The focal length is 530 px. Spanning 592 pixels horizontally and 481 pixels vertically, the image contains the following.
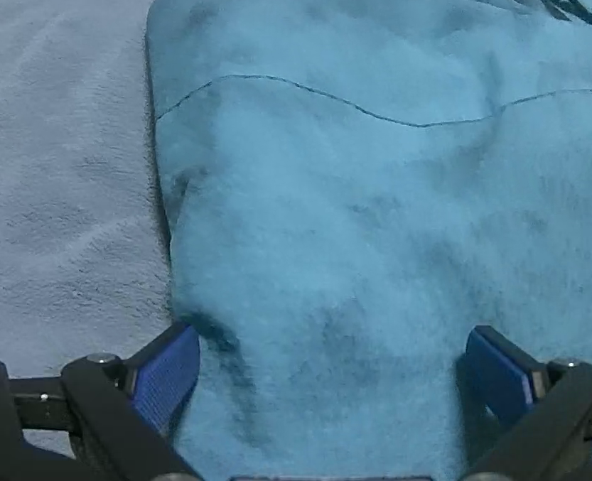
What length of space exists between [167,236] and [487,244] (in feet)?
0.430

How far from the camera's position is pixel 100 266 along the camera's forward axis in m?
0.209

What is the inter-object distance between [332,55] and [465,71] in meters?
0.073

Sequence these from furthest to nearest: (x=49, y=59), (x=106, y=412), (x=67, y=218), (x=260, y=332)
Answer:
(x=49, y=59)
(x=67, y=218)
(x=260, y=332)
(x=106, y=412)

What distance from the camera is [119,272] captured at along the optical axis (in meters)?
0.208

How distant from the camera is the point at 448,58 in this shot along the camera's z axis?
0.271 m

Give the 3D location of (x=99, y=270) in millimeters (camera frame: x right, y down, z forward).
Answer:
(-81, 13, 208)

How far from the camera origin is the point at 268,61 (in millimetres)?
251

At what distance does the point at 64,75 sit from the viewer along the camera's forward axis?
30.3 centimetres

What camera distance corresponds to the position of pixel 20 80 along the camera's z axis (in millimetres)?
300

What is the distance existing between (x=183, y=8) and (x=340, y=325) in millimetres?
220

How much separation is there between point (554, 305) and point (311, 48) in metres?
0.172

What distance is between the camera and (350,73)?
254mm

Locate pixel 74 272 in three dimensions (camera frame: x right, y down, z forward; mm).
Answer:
(-93, 14, 208)

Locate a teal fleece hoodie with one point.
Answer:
[459,158]

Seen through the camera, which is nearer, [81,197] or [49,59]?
[81,197]

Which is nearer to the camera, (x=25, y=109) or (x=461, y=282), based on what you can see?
(x=461, y=282)

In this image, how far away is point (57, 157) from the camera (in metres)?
0.253
